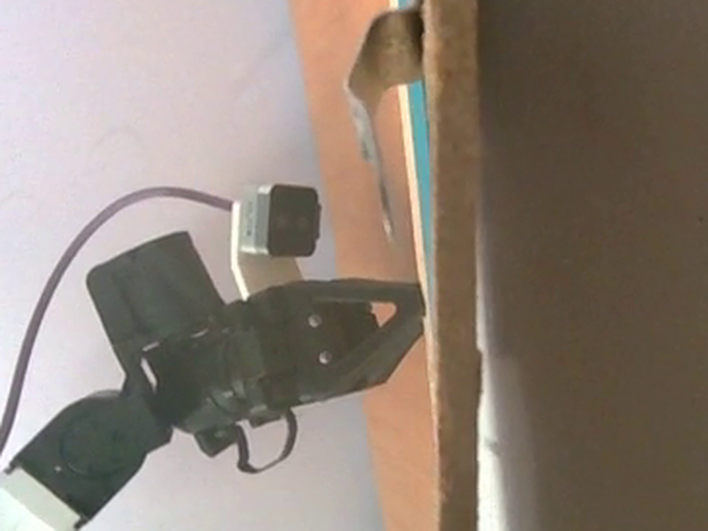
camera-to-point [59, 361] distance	76 centimeters.
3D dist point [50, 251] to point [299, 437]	30 centimeters.
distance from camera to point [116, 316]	48 centimeters.
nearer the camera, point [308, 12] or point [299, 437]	Point [308, 12].
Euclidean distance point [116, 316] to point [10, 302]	33 centimeters.
